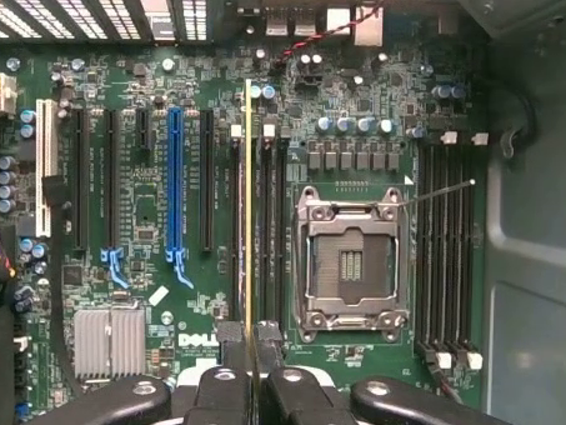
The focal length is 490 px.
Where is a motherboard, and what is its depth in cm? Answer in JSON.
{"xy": [341, 258], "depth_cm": 32.1}
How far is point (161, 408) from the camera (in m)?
0.096
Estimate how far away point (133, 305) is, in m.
0.319
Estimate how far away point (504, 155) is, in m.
0.309
